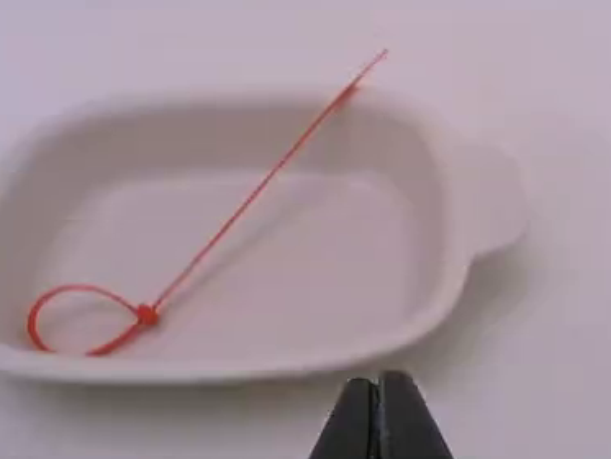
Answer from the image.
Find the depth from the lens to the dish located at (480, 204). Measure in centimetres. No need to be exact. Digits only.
25

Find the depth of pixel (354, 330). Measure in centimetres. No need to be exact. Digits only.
26

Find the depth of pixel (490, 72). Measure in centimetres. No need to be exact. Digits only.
37

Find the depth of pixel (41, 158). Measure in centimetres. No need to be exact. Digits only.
30

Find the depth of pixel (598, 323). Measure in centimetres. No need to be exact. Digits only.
25

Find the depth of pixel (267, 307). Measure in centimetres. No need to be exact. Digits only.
27

